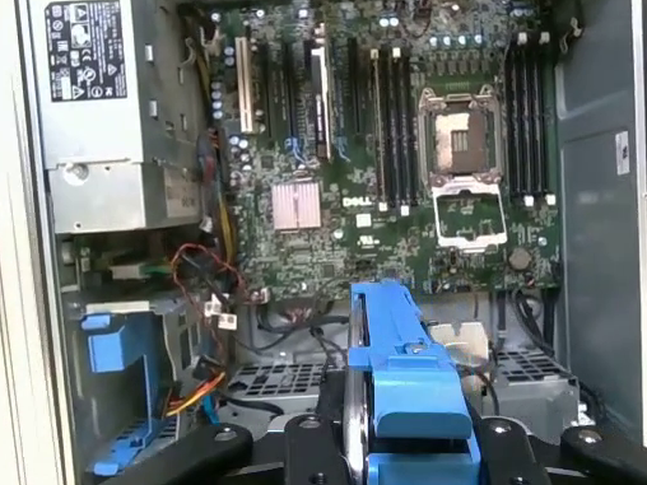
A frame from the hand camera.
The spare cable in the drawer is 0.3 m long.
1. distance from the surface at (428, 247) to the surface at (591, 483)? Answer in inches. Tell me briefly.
Straight line: 15.0 in.
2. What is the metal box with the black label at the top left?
It looks like the computer's power supply.
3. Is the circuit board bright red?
No, it's green.
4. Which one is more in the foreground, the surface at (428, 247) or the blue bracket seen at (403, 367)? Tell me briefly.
Closer: the blue bracket seen at (403, 367)
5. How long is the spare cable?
The spare cable is 0.3 m long.
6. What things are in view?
An open computer case with a green circuit board, a metal power supply, cables, blue plastic parts and a black gripper.
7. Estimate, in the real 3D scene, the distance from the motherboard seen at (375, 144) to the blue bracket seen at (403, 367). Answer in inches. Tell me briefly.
roughly 14.9 in
